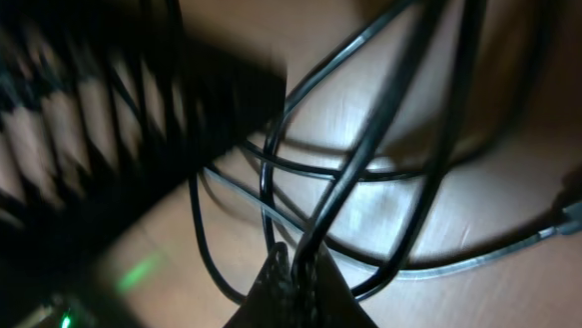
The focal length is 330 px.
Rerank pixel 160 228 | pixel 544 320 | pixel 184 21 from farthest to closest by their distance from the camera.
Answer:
1. pixel 160 228
2. pixel 184 21
3. pixel 544 320

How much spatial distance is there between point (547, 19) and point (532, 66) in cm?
1.1

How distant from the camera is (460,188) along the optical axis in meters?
0.104

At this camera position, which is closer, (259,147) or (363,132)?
(363,132)

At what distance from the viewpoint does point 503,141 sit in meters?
0.093

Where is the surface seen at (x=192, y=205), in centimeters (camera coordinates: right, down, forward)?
(-5.6, 2.4, 18.5)

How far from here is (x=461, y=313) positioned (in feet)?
0.395

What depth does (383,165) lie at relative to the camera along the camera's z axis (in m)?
0.115

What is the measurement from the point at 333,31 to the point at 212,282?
16.7 cm

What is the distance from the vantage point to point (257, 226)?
0.163 m

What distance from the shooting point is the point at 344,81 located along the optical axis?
4.37 inches

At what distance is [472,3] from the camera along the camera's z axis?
0.278 ft

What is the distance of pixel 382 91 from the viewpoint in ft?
0.347

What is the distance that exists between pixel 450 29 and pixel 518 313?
9.6 cm

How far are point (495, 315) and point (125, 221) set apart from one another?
123 millimetres

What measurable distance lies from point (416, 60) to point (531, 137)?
3.8 cm

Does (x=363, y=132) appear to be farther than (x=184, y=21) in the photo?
No

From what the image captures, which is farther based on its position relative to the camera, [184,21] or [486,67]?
[184,21]

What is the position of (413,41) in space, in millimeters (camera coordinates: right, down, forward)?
(37, -37, 95)

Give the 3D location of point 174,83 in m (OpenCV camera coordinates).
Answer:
(-0.023, -0.016, 0.062)

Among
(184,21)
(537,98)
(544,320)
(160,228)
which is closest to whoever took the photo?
(537,98)

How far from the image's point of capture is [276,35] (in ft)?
0.389

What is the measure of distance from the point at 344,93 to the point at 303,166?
0.114 ft
